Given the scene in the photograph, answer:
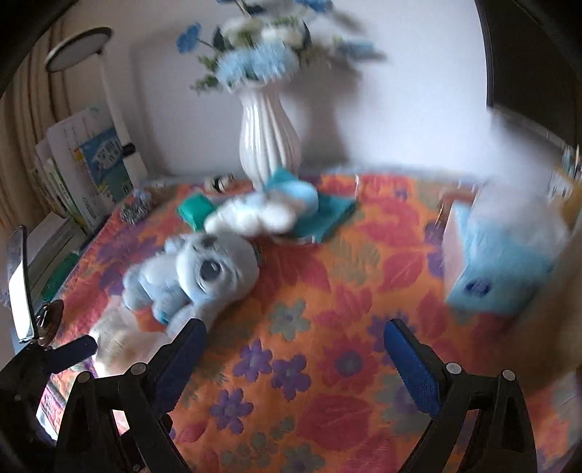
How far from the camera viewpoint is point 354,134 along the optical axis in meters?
0.354

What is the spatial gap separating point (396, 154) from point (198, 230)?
366 millimetres

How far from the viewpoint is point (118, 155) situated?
15.72 inches

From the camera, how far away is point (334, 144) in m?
0.377

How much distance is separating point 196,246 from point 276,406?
13.2cm

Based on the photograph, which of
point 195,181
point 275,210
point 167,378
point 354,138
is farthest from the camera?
point 195,181

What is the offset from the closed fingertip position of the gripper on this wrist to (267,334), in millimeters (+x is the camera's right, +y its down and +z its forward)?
(-21, 21, 34)

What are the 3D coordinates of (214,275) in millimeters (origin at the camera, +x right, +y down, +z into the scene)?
(-58, 13, 155)

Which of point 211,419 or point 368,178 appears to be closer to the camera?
point 211,419

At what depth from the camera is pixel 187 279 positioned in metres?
0.154

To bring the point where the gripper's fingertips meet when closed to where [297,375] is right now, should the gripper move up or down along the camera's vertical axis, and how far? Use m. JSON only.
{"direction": "down", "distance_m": 0.043}

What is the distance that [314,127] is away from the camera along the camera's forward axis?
0.360m

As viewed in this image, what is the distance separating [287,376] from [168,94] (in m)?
0.545

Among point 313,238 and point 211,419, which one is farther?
point 313,238

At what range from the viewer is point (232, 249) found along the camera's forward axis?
6.66 inches

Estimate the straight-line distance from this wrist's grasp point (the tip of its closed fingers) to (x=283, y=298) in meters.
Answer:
0.057

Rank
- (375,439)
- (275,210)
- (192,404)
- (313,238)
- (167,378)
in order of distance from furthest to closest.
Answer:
(313,238)
(275,210)
(192,404)
(375,439)
(167,378)

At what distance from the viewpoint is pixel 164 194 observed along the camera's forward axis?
37.5 cm

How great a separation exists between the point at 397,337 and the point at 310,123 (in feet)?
1.266

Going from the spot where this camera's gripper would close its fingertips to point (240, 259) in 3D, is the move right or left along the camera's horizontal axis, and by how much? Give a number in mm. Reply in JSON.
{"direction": "left", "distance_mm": 42}

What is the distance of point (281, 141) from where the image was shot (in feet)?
0.899

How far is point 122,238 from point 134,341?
27.5cm

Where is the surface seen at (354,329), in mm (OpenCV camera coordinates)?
(45, 53, 156)

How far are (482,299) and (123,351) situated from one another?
10.77 inches

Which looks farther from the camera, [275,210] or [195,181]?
[195,181]

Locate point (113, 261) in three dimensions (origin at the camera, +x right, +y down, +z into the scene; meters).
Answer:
(-0.277, 0.005, 0.262)

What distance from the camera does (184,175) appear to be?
47.6 centimetres
